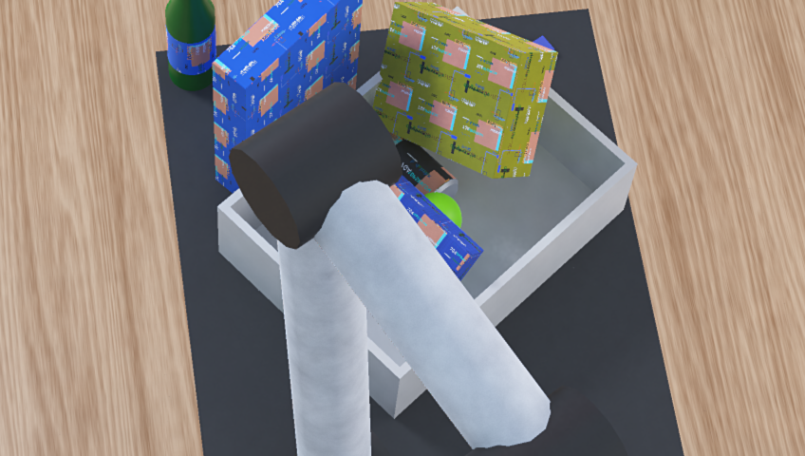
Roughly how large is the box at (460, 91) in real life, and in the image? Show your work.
Actual size: about 16.1 cm
Edges: (436, 153), (487, 25)
Apparent size = sqrt((487 - 436)^2 + (153 - 25)^2) = 138 px
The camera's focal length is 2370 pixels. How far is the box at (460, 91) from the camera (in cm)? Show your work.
Distance from the camera = focal length * actual size / apparent size = 2370 * 16.1 / 138 = 276.5 cm
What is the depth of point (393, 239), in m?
2.04
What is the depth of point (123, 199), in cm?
385.6
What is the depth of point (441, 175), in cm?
284.5
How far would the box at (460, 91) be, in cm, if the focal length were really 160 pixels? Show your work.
Distance from the camera = focal length * actual size / apparent size = 160 * 16.1 / 138 = 18.7 cm
